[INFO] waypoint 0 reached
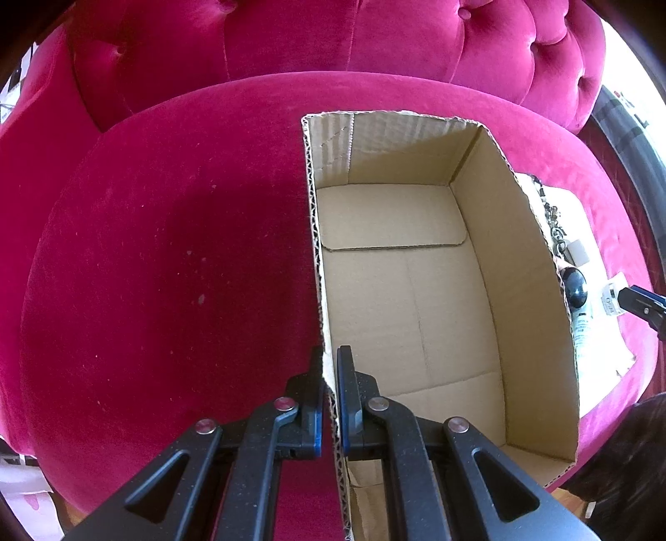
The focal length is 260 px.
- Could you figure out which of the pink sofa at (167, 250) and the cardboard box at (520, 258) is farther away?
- Farther: the pink sofa
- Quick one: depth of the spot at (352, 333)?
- Its depth is about 144 mm.
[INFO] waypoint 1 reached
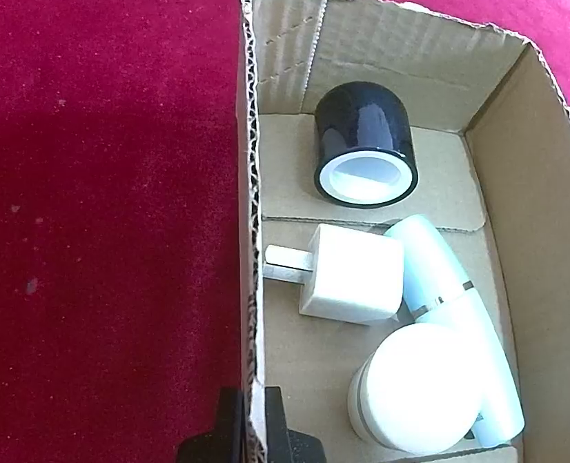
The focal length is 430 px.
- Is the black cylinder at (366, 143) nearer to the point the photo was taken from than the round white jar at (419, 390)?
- No.
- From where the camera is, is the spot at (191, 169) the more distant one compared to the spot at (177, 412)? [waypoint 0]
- Yes.
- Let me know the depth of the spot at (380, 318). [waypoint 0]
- 147 mm or so.
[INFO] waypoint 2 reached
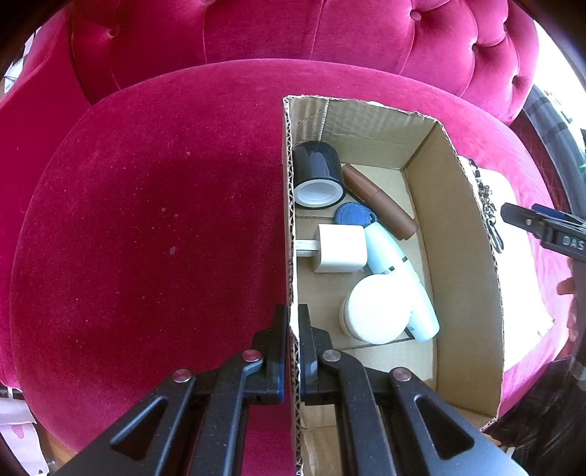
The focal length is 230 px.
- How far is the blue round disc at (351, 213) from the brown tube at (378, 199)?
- They're about 24 mm apart.
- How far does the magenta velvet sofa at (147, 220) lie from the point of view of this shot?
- About 155 mm from the camera.
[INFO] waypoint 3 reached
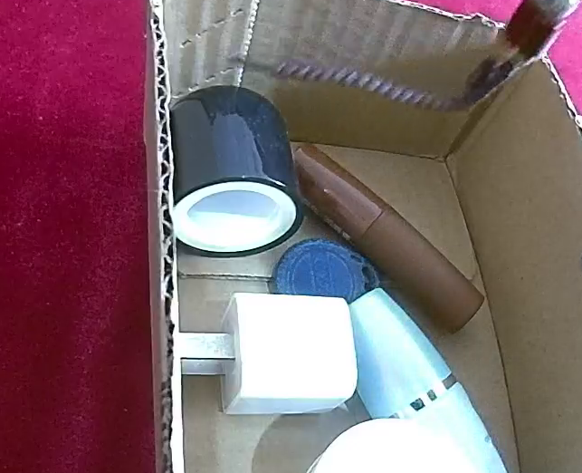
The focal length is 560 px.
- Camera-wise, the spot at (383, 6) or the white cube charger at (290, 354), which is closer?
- The white cube charger at (290, 354).
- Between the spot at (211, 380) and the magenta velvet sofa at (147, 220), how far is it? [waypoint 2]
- Just about 144 mm.
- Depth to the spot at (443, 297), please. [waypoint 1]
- Roughly 137 mm from the viewpoint.
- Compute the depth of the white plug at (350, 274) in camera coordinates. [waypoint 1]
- It's about 131 mm away.
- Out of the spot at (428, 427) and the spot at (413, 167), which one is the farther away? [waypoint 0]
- It's the spot at (413, 167).
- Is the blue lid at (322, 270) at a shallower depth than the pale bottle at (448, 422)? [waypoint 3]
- No.
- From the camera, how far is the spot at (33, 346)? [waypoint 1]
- 130 mm.
